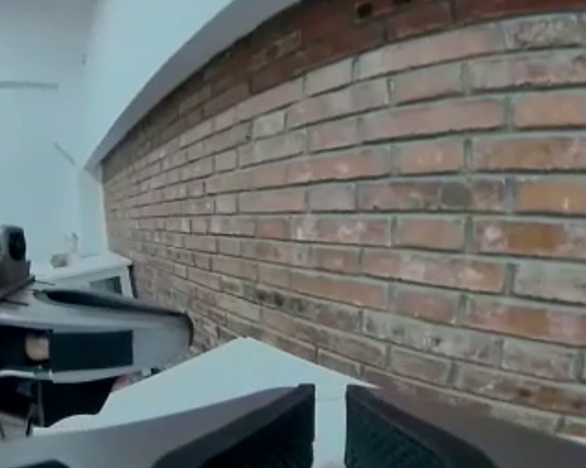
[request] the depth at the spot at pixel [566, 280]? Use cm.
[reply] 26.6 cm
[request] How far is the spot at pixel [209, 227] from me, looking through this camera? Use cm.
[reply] 87.0 cm
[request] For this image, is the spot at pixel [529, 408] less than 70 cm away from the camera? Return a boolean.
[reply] True
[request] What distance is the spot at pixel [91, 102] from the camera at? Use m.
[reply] 1.562 m
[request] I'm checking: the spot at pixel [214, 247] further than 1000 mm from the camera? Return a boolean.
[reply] False
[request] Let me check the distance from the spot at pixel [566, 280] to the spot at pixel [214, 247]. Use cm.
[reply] 84.8 cm
